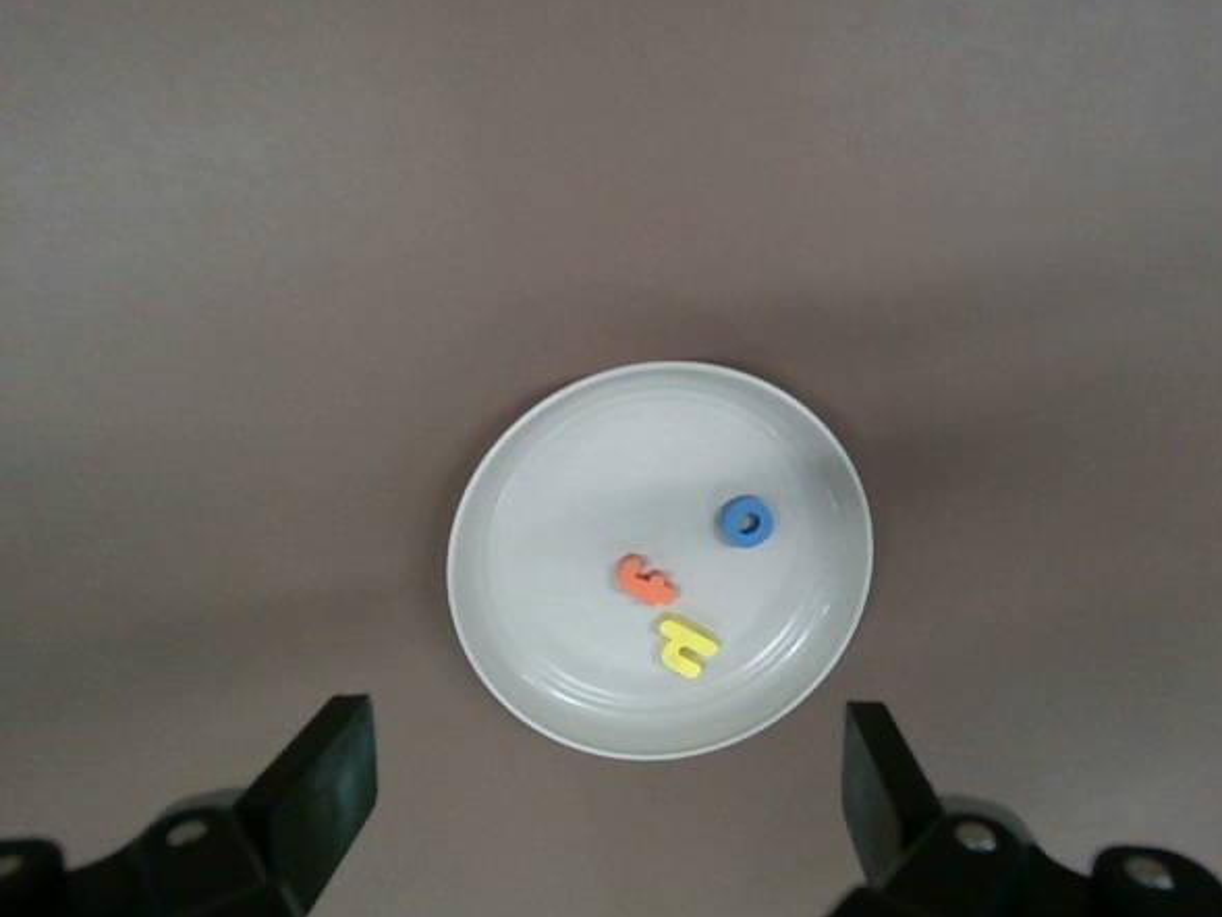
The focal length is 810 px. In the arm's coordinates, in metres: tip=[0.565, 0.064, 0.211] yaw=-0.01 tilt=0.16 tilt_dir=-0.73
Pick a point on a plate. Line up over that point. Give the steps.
Plate: pixel (625, 465)
Going straight down, the gripper lands at: (584, 455)
Gap right in the picture ~ 0.019 m
Gap up in the picture ~ -0.007 m
Picture right, in the arm's axes = (cos(yaw), sin(yaw)) = (cos(-0.01), sin(-0.01)) = (1.000, -0.010)
Picture up, in the arm's axes = (-sin(yaw), cos(yaw)) = (0.010, 1.000)
Move = gap right * picture right + gap up * picture up = 0.019 * (1.000, -0.010) + (-0.007) * (0.010, 1.000) = (0.019, -0.007) m
Target = tip + move = (0.565, 0.064) + (0.019, -0.007) = (0.584, 0.057) m
Length of the move = sqrt(0.019**2 + (-0.007)**2) = 0.02025 m
Lined up already (within 0.02 m)? 0.02025 >= 0.02, so no
